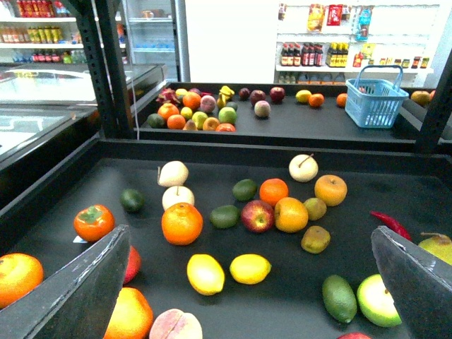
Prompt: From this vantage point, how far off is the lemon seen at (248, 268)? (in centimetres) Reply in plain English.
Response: Its depth is about 55.8 centimetres.

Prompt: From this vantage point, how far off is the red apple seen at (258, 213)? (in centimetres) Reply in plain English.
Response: Its depth is about 67.1 centimetres.

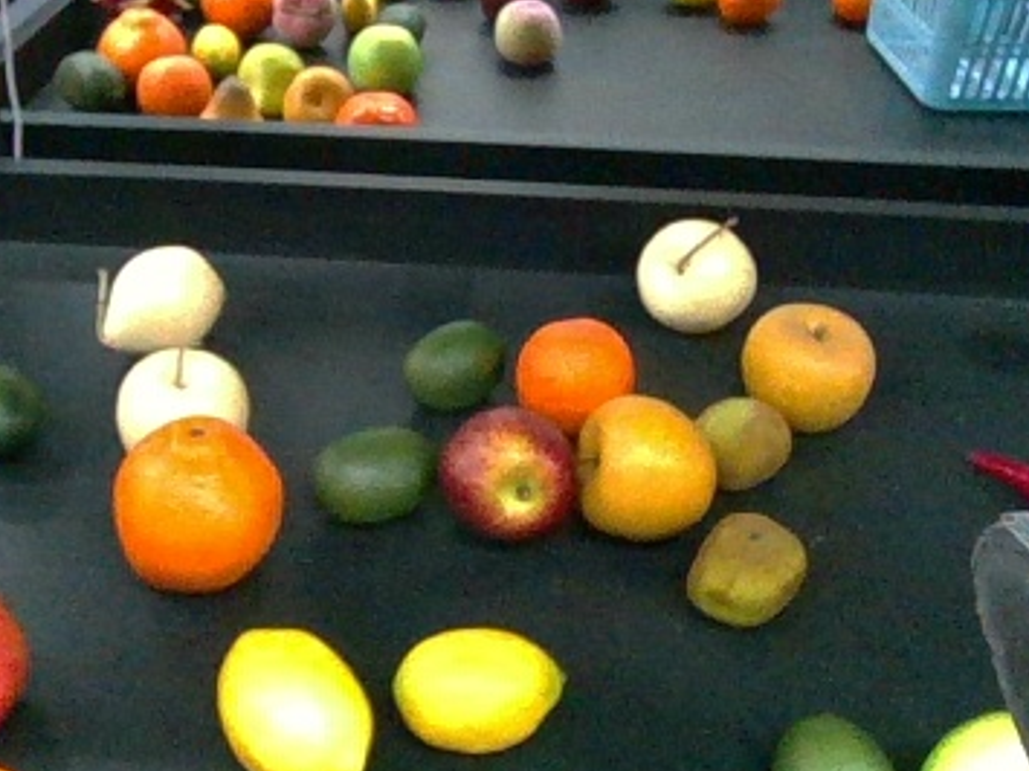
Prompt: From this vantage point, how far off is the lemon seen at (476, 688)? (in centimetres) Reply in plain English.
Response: Its depth is about 55.7 centimetres.

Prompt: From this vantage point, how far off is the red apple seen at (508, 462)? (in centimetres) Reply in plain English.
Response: Its depth is about 67.0 centimetres.

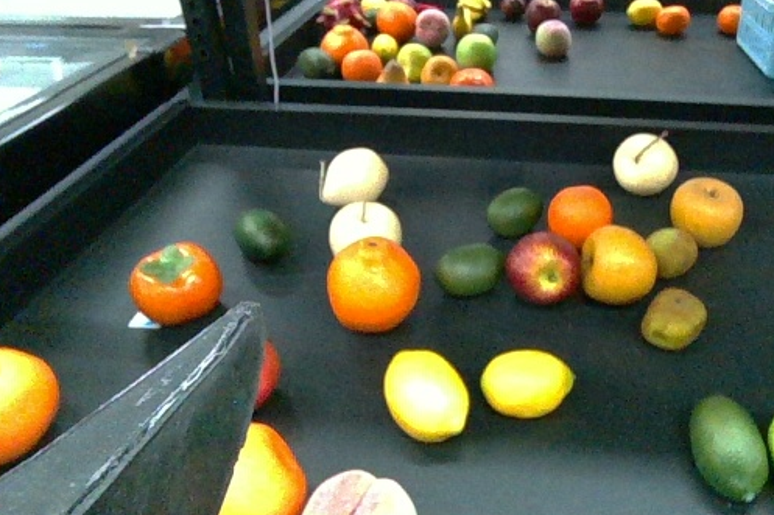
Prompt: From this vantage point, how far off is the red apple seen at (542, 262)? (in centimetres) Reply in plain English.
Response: Its depth is about 66.1 centimetres.

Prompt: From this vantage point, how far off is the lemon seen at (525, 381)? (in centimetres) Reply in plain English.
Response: Its depth is about 54.8 centimetres.

